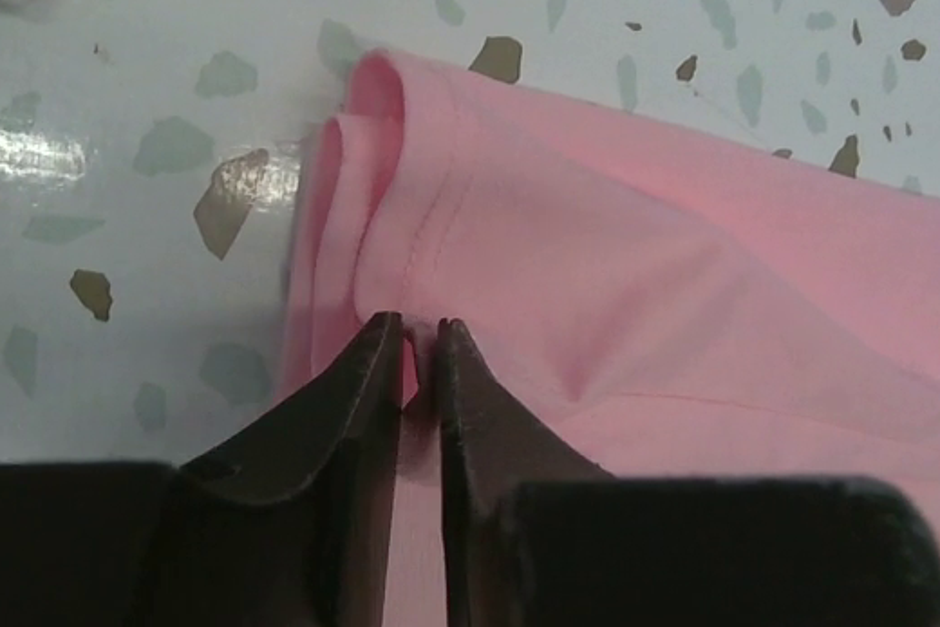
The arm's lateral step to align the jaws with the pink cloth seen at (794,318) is 11.8 centimeters right.
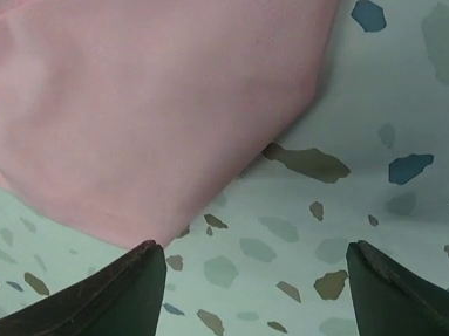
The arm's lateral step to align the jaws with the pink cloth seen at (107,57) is 4.9 centimeters left.
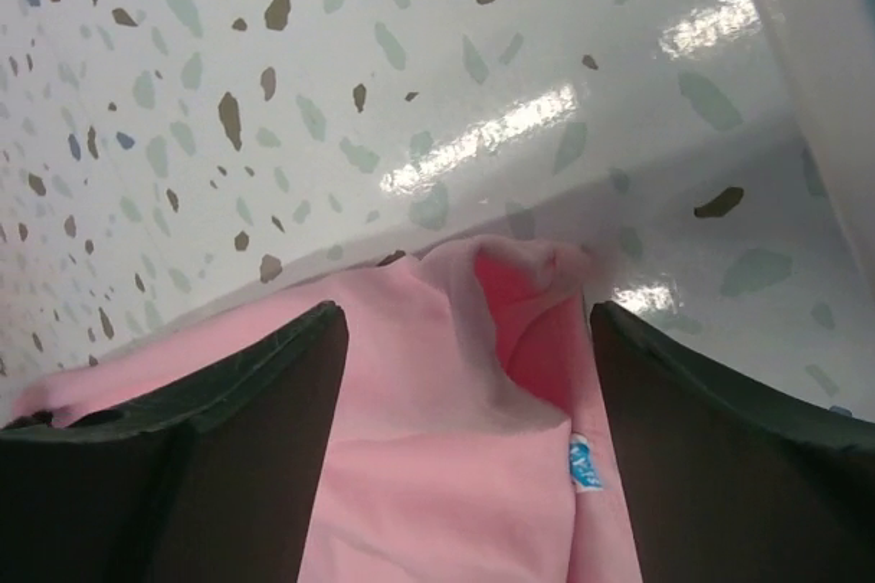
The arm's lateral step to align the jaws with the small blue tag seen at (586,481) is 4.5 centimeters right.
